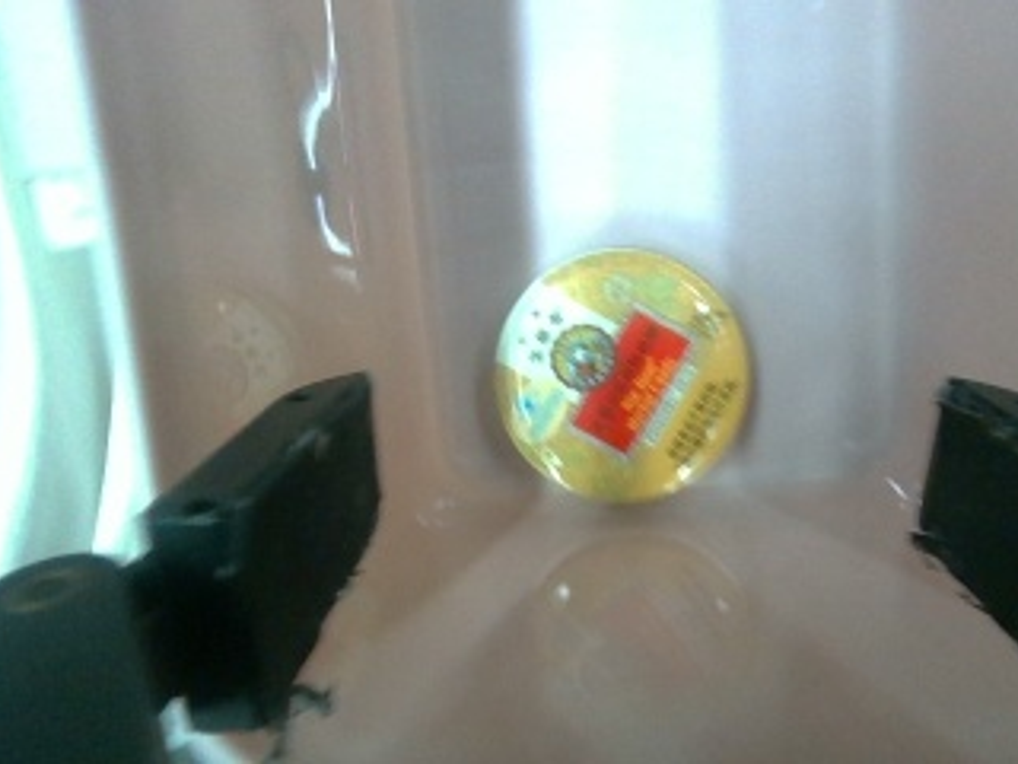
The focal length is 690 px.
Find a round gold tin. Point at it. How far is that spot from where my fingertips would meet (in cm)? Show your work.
Where the fingertips would meet: at (635, 421), depth ≈ 11.2 cm
Round gold tin: at (625, 377), depth ≈ 18.9 cm
Ahead = object depth − fingertip depth = 18.9 − 11.2 = 7.7 cm
Right of the fingertips ≈ 0.3 cm
Down from the fingertips ≈ -0.8 cm
Distance = √(ahead² + right² + down²) = √(7.7² + 0.3² + (-0.8)²) = 7.7 cm
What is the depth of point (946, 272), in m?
0.205
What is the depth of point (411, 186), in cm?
20.7
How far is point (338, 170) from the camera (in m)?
0.206
